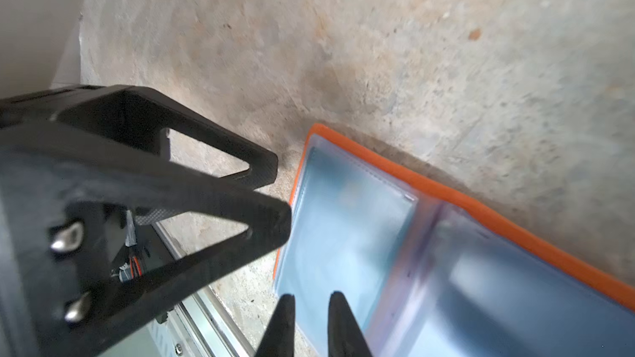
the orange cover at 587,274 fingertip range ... 3.4 in
